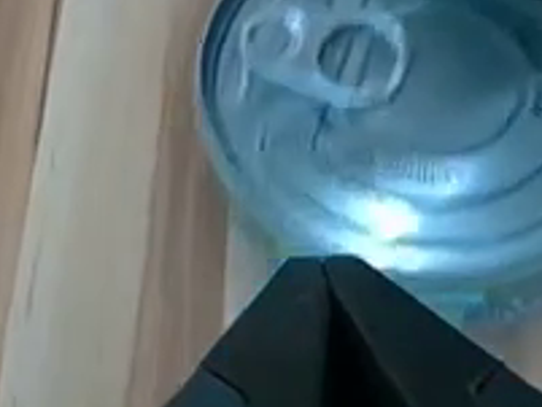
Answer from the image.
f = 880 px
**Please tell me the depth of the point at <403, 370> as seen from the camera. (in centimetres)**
7.5 centimetres

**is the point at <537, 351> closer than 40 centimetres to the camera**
yes

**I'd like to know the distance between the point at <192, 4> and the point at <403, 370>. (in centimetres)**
15.4 centimetres

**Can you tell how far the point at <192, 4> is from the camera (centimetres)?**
21.2 centimetres

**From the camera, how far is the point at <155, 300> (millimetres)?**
177 millimetres

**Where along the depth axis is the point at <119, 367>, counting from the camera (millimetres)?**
171 millimetres

